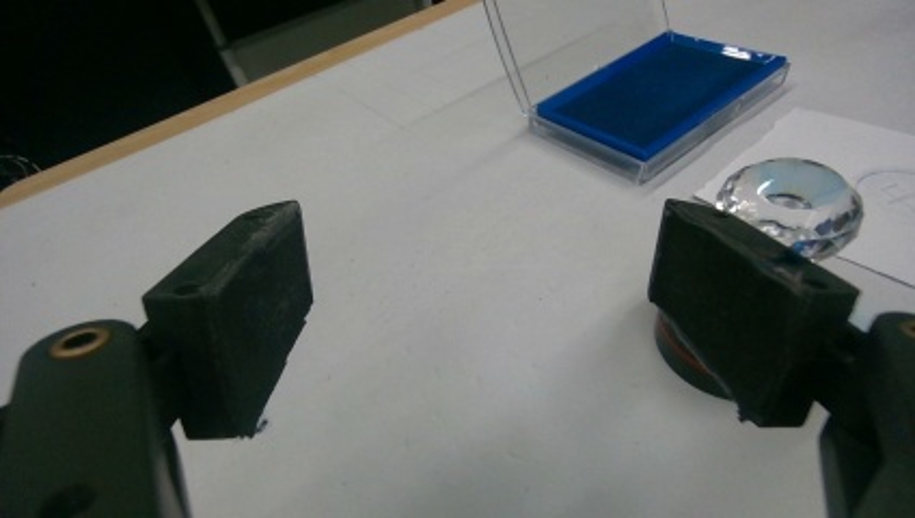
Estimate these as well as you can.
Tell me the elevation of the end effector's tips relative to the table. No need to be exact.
89 mm
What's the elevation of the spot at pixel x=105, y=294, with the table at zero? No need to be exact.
0 mm
